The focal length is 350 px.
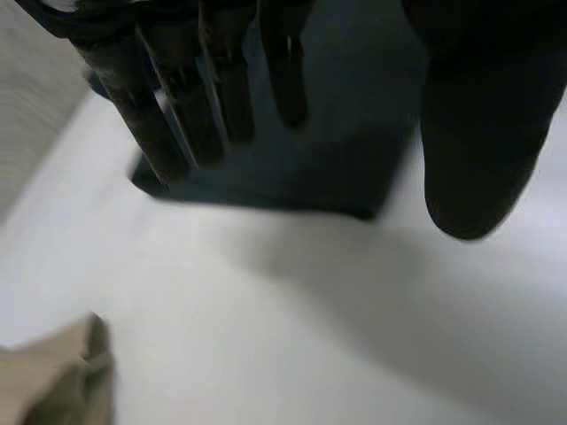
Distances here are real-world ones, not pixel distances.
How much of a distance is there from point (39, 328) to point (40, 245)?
15.1cm

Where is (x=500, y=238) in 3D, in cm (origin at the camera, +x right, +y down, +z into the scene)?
(12.7, 1.4, 20.3)

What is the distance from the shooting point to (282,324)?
0.244 metres

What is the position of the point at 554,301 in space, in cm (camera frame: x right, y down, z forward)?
(14.0, 4.5, 17.8)

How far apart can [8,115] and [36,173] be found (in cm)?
11.0

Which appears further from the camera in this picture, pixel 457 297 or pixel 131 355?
pixel 131 355

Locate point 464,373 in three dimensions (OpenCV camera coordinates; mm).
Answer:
(95, 83, 182)

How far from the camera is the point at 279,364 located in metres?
0.232

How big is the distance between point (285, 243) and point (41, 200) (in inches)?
20.66

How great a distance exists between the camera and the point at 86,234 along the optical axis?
450 millimetres

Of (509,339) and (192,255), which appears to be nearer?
(509,339)

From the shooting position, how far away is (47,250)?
0.492 metres

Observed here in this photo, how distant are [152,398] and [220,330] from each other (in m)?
0.073

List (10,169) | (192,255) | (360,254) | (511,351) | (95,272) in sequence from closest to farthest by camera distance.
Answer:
1. (511,351)
2. (360,254)
3. (192,255)
4. (95,272)
5. (10,169)

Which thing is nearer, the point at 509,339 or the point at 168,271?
the point at 509,339

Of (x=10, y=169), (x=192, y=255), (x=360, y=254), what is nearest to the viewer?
(x=360, y=254)

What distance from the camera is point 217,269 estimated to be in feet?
0.960

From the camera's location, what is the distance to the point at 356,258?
0.775 feet

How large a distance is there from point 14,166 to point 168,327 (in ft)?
1.873

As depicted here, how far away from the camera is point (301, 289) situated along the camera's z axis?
24.7 cm

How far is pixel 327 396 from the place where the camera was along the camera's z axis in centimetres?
20.9

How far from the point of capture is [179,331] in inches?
11.16

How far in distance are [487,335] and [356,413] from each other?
0.277 ft
